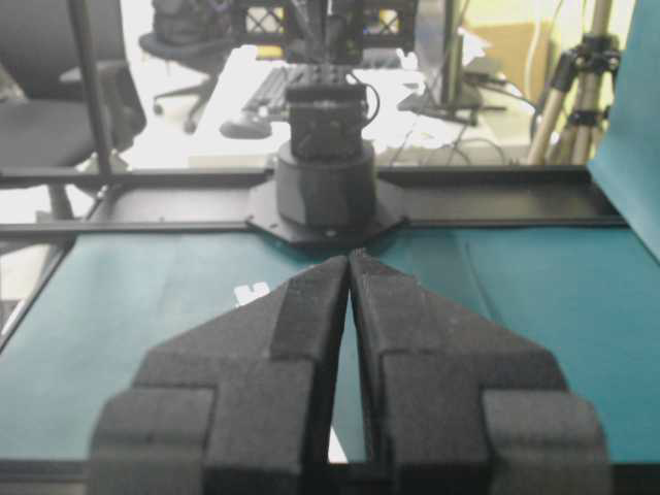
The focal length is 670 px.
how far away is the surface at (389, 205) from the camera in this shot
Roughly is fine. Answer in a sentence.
In this image, the depth of the surface at (389, 205) is roughly 0.82 metres.
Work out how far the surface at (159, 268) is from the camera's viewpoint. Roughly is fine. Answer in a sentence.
The surface at (159, 268) is at a depth of 0.72 metres.
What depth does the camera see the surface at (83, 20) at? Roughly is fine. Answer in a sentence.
From the viewpoint of this photo, the surface at (83, 20) is 0.84 metres away.
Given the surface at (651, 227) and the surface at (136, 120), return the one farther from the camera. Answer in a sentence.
Of the two, the surface at (651, 227) and the surface at (136, 120), the farther is the surface at (136, 120).
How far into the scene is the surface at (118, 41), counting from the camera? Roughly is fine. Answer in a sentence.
The distance from the camera to the surface at (118, 41) comes out to 1.80 metres.
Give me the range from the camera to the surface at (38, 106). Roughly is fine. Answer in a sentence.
By my estimate, the surface at (38, 106) is 1.98 metres from the camera.
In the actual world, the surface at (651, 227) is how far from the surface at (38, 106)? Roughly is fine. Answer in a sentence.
The straight-line distance between the surface at (651, 227) and the surface at (38, 106) is 1.77 metres.
